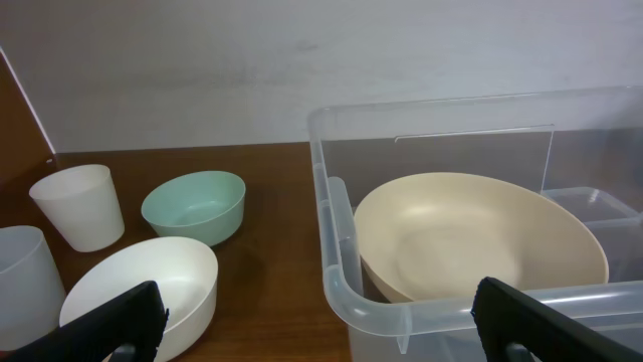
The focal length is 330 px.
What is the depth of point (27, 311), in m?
0.26
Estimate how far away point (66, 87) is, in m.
0.59
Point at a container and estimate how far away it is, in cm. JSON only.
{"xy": [555, 140], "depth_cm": 38.7}
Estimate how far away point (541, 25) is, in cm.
52.9
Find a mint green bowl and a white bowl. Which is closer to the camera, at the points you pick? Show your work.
Mint green bowl: at (193, 207), depth ≈ 43.1 cm
White bowl: at (168, 260), depth ≈ 31.5 cm
Compare the depths: 31.5 < 43.1
Closer: white bowl
